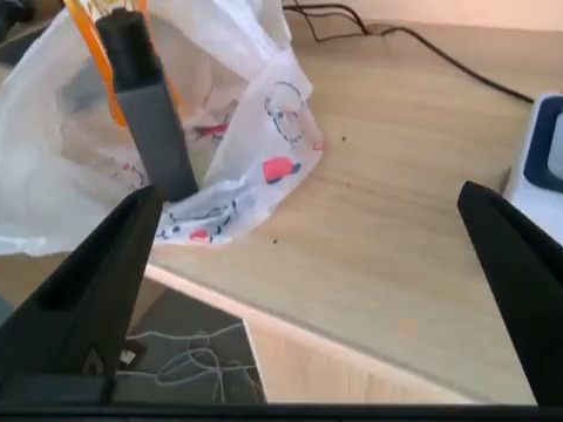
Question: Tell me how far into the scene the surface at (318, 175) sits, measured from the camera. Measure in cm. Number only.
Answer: 31.6

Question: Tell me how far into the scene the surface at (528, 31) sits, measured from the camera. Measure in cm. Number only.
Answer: 46.9

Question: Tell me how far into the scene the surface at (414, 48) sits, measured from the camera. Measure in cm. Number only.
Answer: 46.0

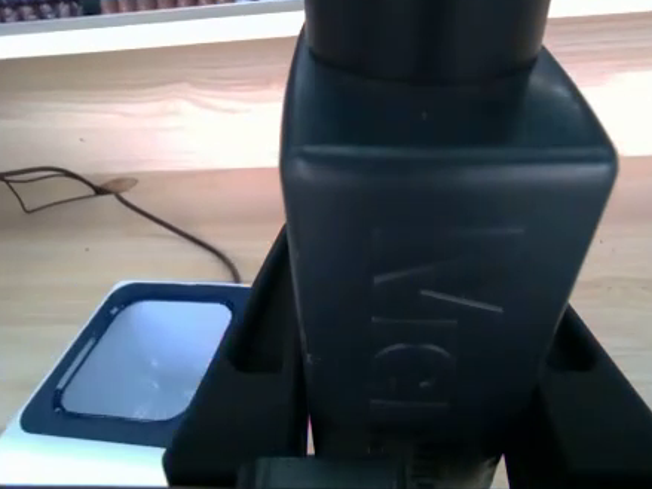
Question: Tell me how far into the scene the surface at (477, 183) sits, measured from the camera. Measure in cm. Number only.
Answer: 4.8

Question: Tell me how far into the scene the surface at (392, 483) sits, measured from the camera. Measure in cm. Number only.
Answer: 6.1

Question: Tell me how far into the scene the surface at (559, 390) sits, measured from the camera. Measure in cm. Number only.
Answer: 7.4

